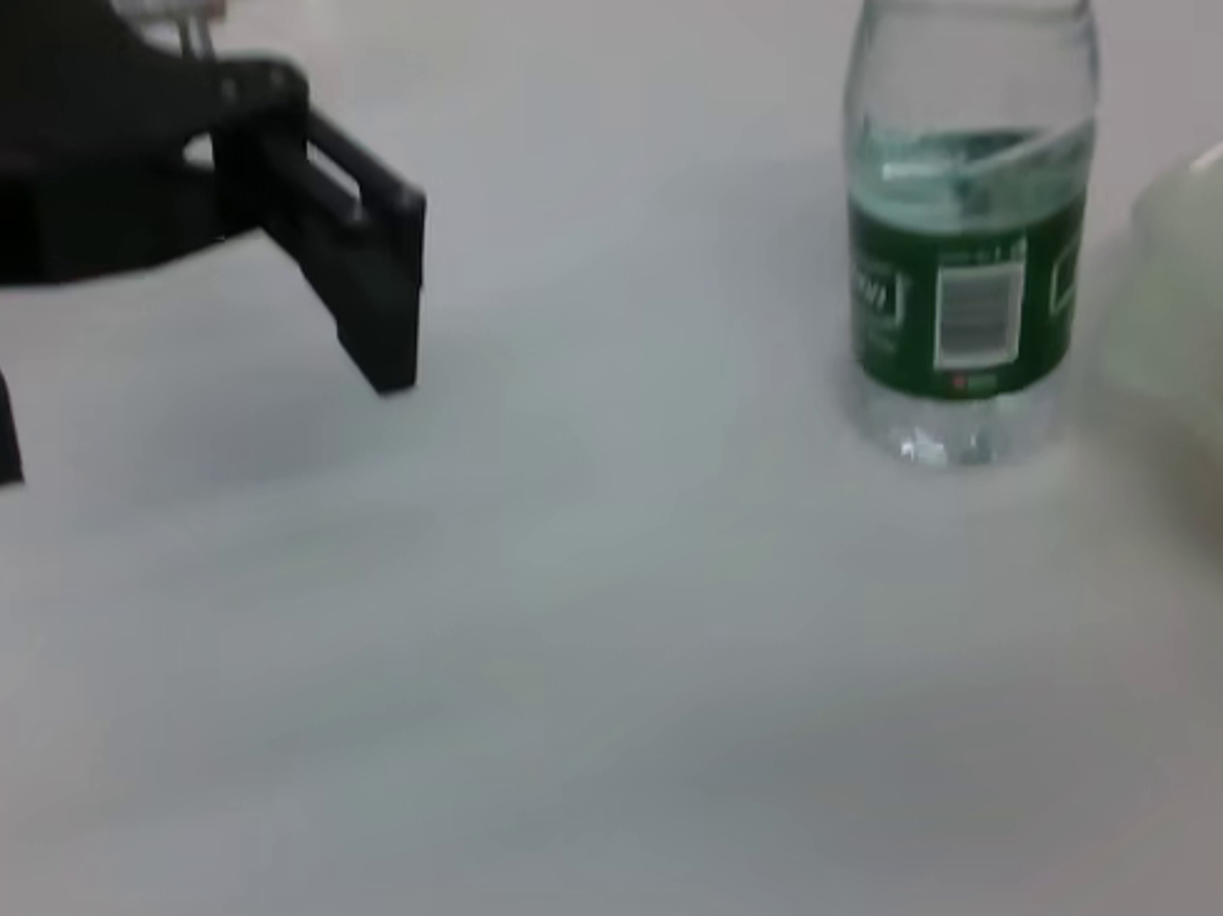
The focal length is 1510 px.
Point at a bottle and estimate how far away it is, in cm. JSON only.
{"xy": [972, 250], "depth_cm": 37.0}
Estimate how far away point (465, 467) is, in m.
0.460
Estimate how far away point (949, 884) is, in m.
0.337
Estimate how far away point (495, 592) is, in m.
0.421
